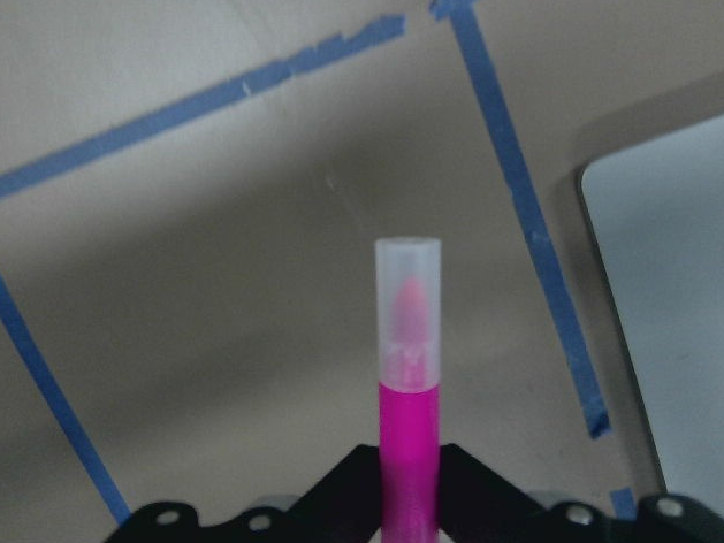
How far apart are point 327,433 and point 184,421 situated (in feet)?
0.232

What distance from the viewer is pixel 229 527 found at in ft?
0.345

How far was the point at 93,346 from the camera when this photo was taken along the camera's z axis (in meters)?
0.256

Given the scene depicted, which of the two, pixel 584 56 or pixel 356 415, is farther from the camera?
pixel 356 415

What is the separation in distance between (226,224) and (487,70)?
0.128m

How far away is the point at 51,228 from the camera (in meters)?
0.243

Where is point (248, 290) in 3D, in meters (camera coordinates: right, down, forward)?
(-0.052, 0.009, 0.244)

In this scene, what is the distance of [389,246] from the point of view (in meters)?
0.137

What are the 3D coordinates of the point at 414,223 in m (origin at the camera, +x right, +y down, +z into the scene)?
(0.023, -0.021, 0.232)

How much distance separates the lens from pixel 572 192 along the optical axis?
22.4 centimetres

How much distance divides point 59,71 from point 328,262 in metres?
0.140

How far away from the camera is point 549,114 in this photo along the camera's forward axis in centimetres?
21.8

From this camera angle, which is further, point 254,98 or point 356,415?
point 356,415

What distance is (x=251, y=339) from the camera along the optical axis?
250mm

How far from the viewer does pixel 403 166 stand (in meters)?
0.227

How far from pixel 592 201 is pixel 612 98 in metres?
0.043

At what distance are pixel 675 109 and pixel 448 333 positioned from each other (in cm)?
13.1

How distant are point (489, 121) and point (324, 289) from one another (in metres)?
0.101

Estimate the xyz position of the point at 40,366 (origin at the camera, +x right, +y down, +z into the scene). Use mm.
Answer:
(-157, 46, 261)

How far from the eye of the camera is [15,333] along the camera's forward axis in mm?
257
